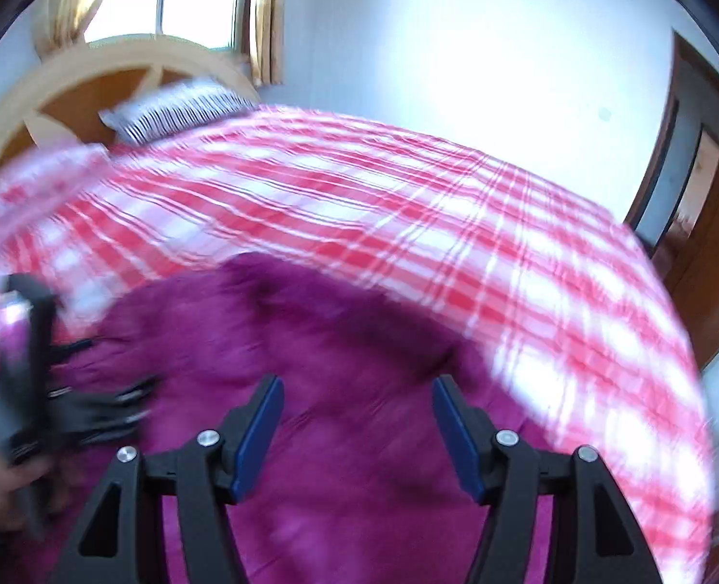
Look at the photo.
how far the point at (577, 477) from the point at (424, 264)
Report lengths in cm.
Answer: 29.2cm
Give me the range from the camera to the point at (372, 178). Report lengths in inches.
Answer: 20.0in
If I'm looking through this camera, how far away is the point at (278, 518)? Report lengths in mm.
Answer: 125mm
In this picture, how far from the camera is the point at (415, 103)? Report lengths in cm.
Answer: 153.7cm
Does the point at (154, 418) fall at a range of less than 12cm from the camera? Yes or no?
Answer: No
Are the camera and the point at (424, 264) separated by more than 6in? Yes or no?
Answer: Yes
